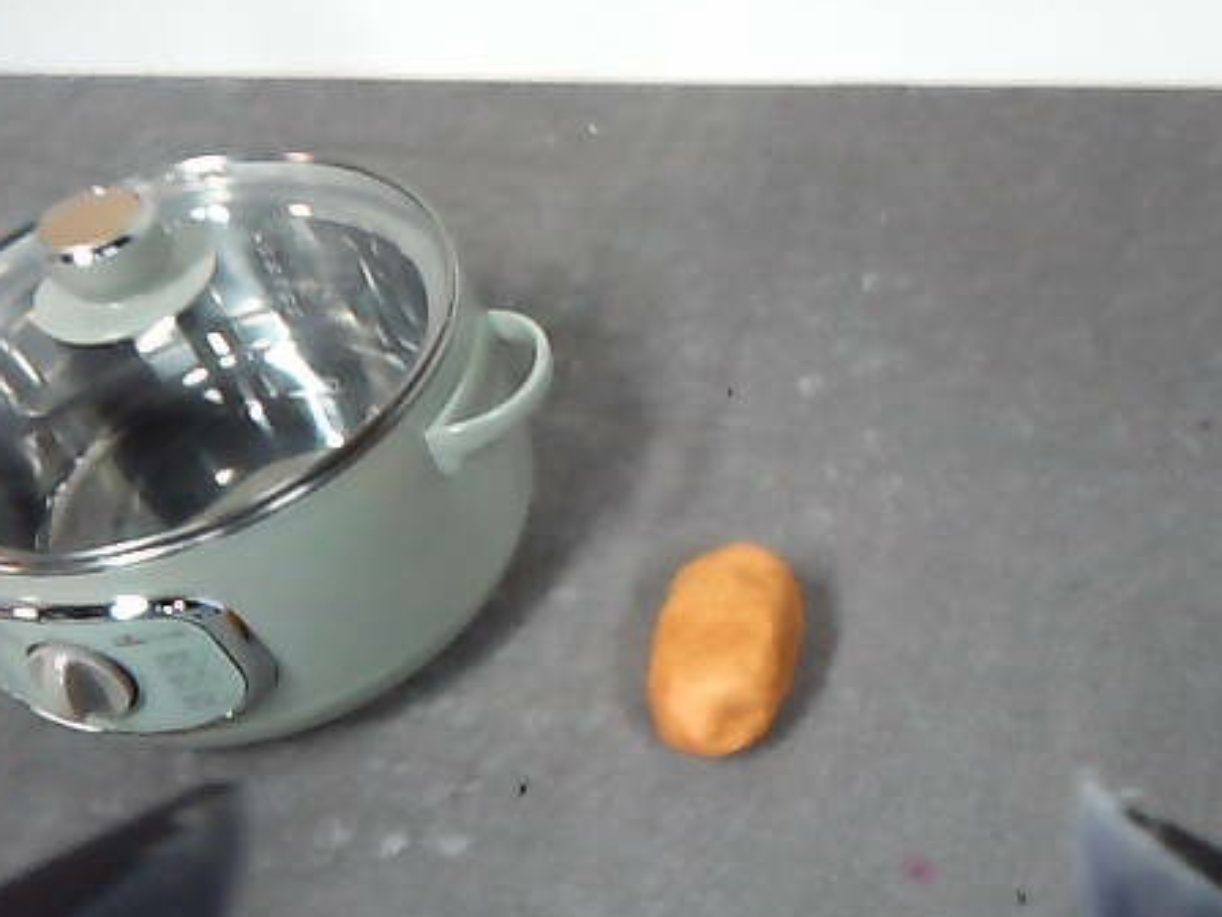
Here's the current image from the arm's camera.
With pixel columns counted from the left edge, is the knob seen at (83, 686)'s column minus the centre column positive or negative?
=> Negative.
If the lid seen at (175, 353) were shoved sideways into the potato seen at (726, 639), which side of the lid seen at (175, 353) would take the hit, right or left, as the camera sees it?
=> Right.
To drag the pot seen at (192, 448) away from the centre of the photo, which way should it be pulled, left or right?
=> Left.
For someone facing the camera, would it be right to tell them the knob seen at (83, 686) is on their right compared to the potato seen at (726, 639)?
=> Yes.
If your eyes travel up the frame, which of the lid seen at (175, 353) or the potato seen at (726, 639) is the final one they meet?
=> The lid.
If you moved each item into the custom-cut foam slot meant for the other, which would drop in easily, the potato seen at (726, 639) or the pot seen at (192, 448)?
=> The potato.
